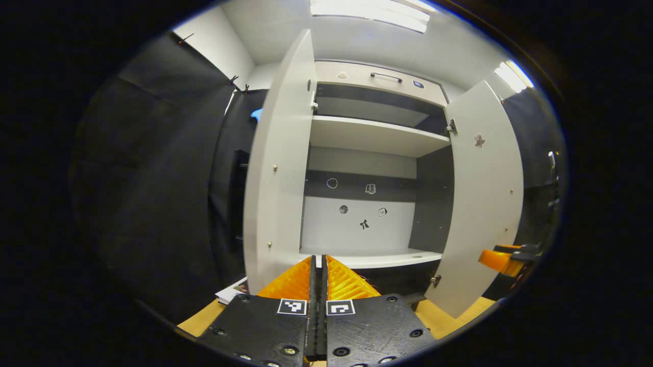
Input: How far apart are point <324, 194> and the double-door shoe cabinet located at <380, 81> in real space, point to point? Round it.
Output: 34 centimetres
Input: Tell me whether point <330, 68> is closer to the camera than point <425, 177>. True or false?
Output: true
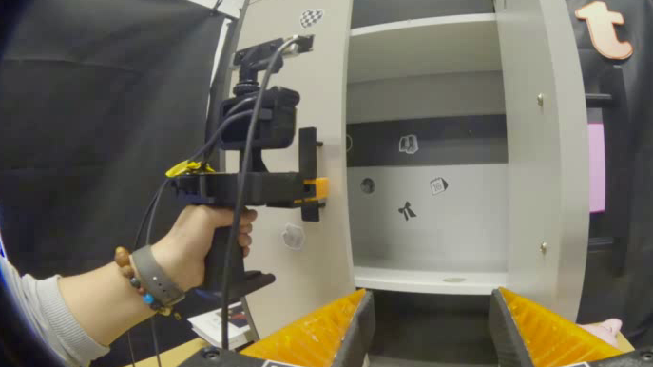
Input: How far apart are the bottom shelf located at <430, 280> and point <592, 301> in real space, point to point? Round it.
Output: 76 centimetres
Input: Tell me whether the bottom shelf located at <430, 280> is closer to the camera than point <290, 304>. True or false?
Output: true
